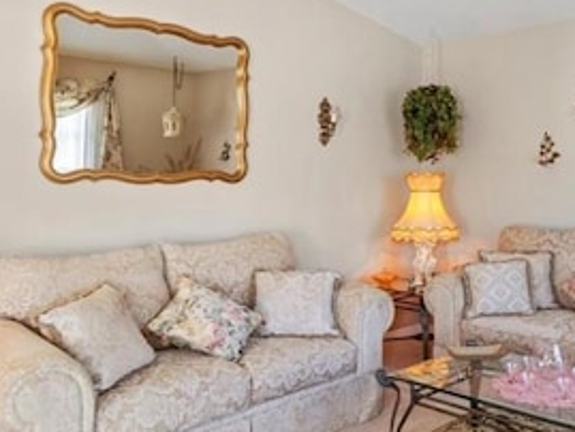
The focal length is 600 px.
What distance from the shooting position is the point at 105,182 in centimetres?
344

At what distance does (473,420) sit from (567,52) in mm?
2493

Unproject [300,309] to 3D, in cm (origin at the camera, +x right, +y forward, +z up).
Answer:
(9, 323, -48)

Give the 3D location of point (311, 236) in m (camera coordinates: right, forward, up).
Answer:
(0.19, 4.11, -0.13)

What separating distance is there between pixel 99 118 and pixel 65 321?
1200 millimetres

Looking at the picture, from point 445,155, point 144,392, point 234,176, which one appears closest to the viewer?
point 144,392

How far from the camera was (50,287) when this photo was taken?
2.96 m

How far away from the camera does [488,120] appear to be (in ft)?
14.0

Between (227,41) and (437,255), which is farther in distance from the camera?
(437,255)

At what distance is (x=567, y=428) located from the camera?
2015 millimetres

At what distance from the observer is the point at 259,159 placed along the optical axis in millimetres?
3898

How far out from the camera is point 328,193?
13.8ft

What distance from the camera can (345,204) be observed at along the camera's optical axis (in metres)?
4.29

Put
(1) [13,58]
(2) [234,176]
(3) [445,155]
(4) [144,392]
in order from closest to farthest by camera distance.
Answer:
(4) [144,392] < (1) [13,58] < (2) [234,176] < (3) [445,155]

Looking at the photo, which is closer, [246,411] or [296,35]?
[246,411]

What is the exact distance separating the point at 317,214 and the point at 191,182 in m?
0.90

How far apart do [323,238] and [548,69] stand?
1.96 meters

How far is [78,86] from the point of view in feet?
10.9

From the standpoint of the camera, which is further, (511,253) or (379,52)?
(379,52)

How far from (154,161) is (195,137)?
0.27 metres

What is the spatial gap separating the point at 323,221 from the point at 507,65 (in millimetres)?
1751

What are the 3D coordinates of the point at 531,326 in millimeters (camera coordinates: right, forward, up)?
(1344, 3129, -615)

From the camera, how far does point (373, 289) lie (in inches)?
130
